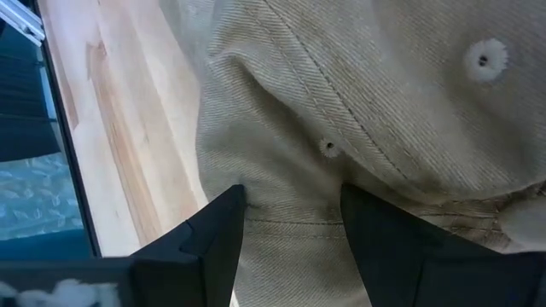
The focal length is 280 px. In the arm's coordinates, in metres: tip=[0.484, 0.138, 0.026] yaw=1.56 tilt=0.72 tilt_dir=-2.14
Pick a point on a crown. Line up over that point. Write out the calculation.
Crown: pixel (307, 171)
Where the gripper would land: (299, 201)
Error right in the picture ≈ 0.003 m
Error up in the picture ≈ 0.012 m
Picture right, in the arm's axes = (cos(yaw), sin(yaw)) = (cos(1.56), sin(1.56)) = (0.011, 1.000)
Picture up, in the arm's axes = (-sin(yaw), cos(yaw)) = (-1.000, 0.011)
Move = error right × picture right + error up × picture up = 0.003 × (0.011, 1.000) + 0.012 × (-1.000, 0.011) = (-0.012, 0.003) m
Goal = tip + move = (0.484, 0.138) + (-0.012, 0.003) = (0.472, 0.141) m
Distance to move = √((-0.012)² + 0.003²) = 0.012 m
Lined up before moving (within 0.02 m)? 0.012 < 0.02, so yes
